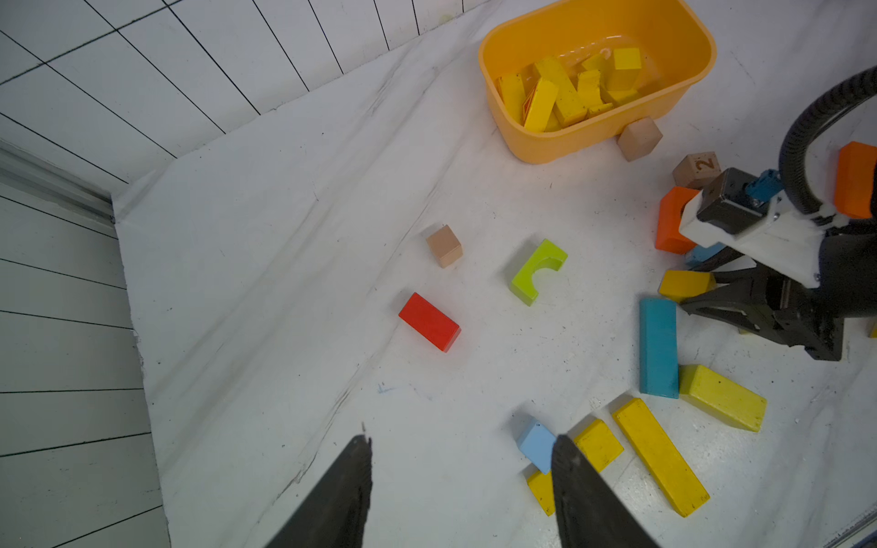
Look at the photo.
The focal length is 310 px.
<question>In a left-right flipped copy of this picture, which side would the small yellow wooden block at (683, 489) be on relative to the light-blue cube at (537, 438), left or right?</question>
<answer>Left</answer>
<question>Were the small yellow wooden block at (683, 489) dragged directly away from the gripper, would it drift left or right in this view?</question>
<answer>Right</answer>
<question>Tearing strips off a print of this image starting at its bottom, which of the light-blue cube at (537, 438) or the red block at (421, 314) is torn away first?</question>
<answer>The light-blue cube</answer>
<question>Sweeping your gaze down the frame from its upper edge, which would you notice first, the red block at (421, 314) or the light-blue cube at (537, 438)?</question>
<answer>The red block</answer>
